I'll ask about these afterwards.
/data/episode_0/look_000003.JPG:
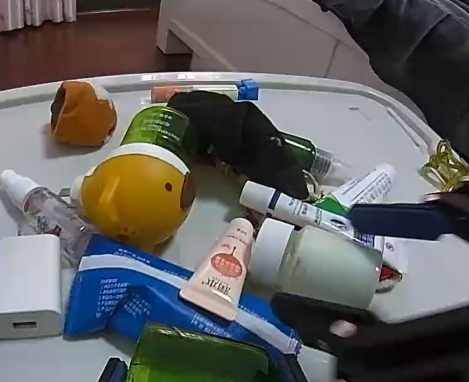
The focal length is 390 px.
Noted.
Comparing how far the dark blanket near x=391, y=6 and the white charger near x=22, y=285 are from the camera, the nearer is the white charger.
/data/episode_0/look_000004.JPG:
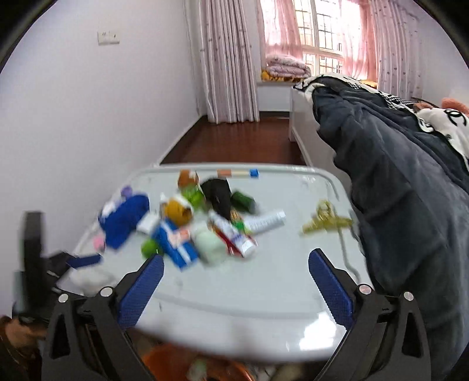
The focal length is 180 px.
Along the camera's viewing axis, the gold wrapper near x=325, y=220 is 32.0 centimeters out.
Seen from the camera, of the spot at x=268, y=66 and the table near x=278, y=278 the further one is the spot at x=268, y=66.
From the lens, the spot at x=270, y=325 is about 21.4 centimeters away.
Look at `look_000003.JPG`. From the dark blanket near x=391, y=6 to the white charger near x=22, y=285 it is 56.9 centimeters.
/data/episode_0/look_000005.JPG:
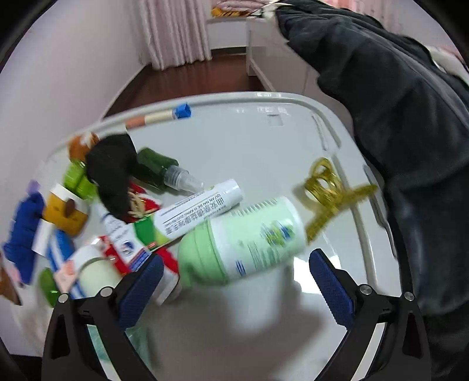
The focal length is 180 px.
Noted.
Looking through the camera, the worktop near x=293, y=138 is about 20.9 centimeters away.
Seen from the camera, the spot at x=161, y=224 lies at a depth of 14.6 centimeters.
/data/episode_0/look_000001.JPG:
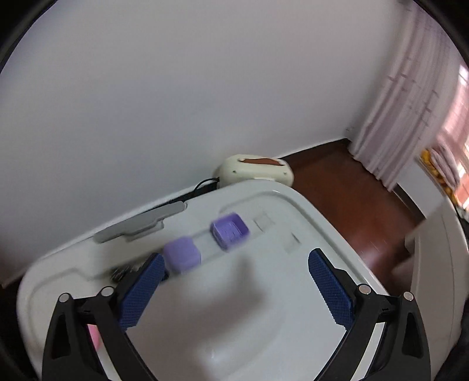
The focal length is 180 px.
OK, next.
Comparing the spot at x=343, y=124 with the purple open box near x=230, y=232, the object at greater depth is the spot at x=343, y=124.
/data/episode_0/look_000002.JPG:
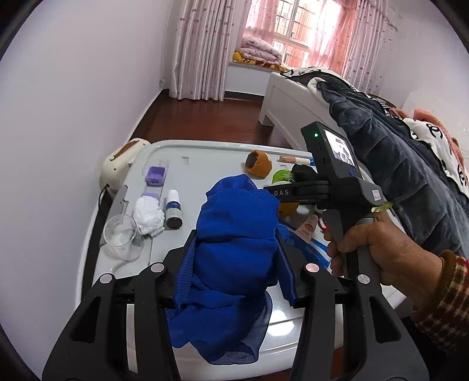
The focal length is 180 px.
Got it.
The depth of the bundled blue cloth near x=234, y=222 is 11.6 centimeters.
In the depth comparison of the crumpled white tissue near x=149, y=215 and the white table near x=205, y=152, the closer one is the crumpled white tissue.
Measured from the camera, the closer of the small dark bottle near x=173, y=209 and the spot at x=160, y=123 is the small dark bottle near x=173, y=209.
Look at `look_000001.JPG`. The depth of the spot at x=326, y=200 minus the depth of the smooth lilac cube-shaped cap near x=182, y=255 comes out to 78.0 centimeters.
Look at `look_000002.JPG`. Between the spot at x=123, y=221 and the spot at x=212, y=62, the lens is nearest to the spot at x=123, y=221.
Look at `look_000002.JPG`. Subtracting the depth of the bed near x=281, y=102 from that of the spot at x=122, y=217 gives -93.5 centimeters.
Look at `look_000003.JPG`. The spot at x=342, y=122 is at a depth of 41.1 centimeters.
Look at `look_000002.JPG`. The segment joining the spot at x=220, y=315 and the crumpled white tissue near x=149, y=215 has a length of 17.7 centimeters.
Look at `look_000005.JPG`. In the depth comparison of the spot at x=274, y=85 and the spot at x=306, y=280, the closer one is the spot at x=306, y=280.
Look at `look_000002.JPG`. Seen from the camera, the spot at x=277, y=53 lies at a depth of 159.7 centimeters.
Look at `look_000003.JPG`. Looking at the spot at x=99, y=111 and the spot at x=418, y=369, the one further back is the spot at x=99, y=111.
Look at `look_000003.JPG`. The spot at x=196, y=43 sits 116.0 centimeters from the camera.
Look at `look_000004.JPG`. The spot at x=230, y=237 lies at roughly 31.8 centimeters from the camera.
